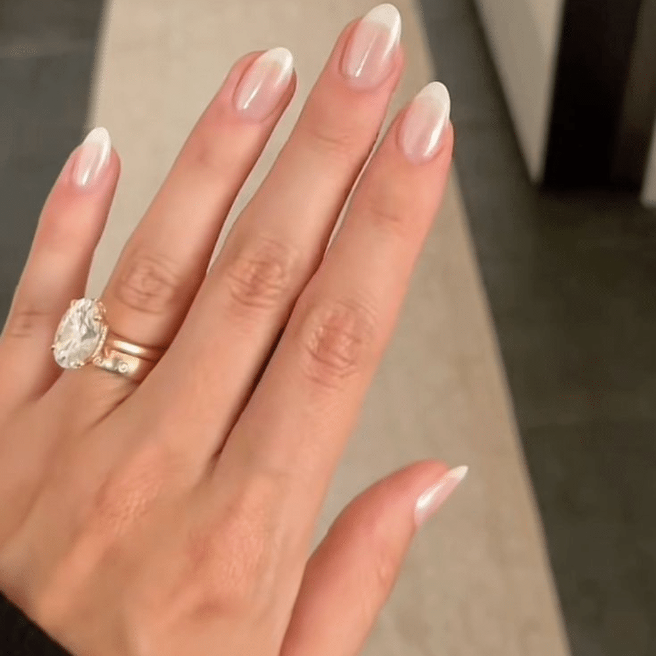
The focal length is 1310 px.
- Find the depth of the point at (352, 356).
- 246mm
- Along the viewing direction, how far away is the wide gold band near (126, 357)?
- 255mm
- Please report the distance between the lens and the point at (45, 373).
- 268mm
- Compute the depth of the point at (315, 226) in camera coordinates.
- 254mm
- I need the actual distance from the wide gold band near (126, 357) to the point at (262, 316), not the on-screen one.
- 28mm
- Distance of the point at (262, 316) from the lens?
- 251mm
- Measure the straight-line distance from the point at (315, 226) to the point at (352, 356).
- 27mm
